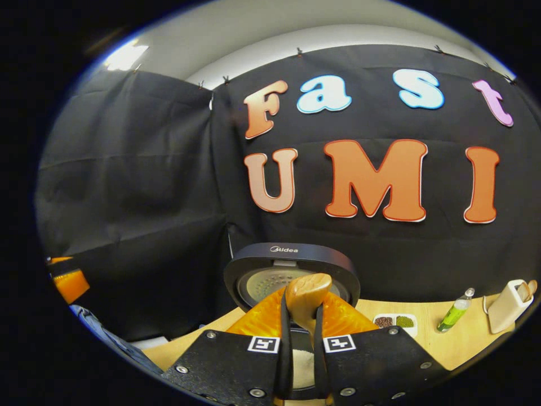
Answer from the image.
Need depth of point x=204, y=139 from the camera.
About 112.9 cm.
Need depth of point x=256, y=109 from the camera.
About 81.2 cm.
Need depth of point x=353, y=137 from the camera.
About 55.2 cm.
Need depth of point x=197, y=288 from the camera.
About 97.7 cm.
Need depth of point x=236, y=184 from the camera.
About 101.2 cm.
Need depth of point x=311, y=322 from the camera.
About 9.6 cm.
